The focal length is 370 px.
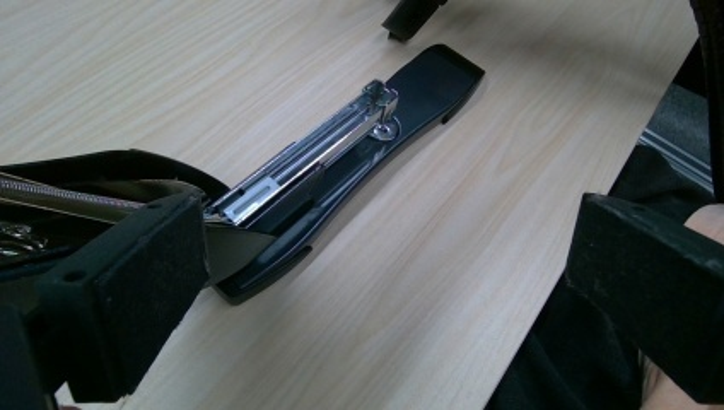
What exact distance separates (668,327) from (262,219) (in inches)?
5.98

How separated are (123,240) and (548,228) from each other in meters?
0.232

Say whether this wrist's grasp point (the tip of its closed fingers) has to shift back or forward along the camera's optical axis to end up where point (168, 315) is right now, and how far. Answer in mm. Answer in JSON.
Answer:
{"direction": "back", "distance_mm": 38}

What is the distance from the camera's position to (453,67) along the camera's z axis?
0.885 ft

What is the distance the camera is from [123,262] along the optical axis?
2.44 inches

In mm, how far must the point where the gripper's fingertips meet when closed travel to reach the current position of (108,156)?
97

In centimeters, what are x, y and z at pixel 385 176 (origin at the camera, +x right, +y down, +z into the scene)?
(1.5, -1.8, 23.9)

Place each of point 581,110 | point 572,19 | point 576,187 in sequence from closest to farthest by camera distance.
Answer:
point 576,187 → point 581,110 → point 572,19

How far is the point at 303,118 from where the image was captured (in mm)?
254

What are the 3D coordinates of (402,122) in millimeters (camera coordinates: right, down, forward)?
(26, -54, 242)

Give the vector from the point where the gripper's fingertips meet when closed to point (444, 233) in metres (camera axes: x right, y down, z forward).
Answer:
(0.041, 0.009, 0.111)

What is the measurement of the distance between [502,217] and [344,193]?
0.333 feet

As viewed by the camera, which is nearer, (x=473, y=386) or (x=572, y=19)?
(x=473, y=386)

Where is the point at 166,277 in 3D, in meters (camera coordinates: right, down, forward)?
(-0.040, 0.015, 0.075)

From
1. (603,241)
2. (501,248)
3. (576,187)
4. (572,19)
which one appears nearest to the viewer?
(603,241)

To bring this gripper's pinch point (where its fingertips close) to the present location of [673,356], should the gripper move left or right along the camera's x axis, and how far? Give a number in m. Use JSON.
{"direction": "right", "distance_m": 0.049}

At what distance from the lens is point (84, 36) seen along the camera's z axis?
271mm

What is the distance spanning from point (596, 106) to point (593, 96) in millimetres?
11

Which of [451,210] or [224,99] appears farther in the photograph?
[224,99]

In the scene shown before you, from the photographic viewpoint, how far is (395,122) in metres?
0.241

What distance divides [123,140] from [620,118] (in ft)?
1.166

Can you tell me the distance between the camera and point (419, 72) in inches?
10.40

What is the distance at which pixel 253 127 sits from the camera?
0.248 metres

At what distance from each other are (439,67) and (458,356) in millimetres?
194

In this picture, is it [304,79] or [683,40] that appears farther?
[683,40]

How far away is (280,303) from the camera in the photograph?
19.7 centimetres

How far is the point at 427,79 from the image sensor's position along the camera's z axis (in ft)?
0.859
